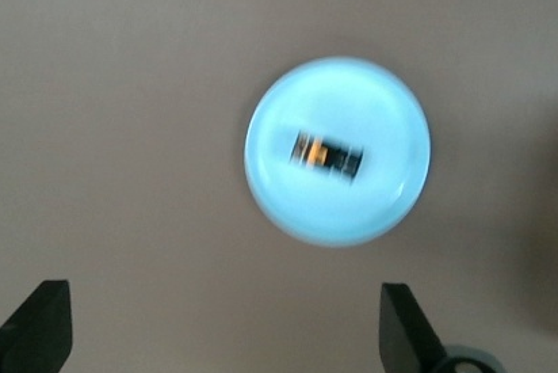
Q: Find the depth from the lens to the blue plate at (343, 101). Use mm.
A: 535 mm
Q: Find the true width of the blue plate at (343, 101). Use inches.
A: 7.4 in
